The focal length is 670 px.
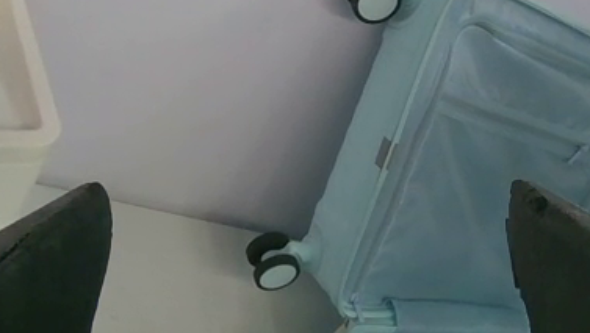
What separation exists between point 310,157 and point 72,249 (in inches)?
31.10

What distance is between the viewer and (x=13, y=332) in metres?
0.104

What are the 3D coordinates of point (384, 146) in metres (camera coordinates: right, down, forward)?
(0.099, -0.023, 0.738)

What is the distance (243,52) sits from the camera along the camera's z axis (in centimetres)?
77.0

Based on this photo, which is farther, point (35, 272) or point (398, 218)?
point (398, 218)

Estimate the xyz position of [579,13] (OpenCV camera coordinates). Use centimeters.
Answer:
(37.4, -20.1, 85.6)

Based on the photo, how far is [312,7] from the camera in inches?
29.52

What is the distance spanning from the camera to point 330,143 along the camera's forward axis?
907 millimetres

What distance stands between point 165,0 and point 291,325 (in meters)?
0.446

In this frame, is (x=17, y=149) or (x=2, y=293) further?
(x=17, y=149)

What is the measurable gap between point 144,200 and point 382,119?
34.4 cm

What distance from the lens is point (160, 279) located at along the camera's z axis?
32.67 inches

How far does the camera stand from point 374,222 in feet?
2.488

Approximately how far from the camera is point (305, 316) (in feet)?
3.014

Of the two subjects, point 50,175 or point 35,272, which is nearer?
point 35,272

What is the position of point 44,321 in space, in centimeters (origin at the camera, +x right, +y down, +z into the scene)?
(-4.1, 2.5, 11.5)

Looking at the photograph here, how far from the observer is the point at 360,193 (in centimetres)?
76.1

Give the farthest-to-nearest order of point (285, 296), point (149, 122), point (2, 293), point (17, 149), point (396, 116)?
point (285, 296)
point (149, 122)
point (396, 116)
point (17, 149)
point (2, 293)

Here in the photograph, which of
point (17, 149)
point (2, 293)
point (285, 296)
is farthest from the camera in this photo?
point (285, 296)

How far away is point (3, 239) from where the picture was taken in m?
0.109

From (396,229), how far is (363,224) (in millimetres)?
55

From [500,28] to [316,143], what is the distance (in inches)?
11.37

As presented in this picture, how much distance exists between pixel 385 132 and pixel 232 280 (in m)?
0.301
